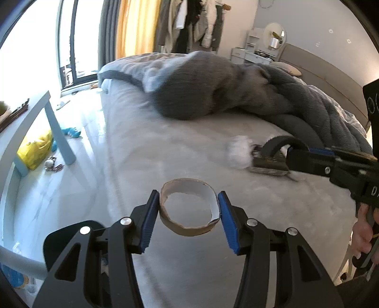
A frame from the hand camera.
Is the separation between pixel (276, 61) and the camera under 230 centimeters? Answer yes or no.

yes

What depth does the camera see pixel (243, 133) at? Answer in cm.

30.6

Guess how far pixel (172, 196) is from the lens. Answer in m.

0.161

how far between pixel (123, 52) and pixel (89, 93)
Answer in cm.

62.6

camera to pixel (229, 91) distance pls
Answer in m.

0.273

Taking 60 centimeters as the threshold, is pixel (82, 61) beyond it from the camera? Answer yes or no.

yes

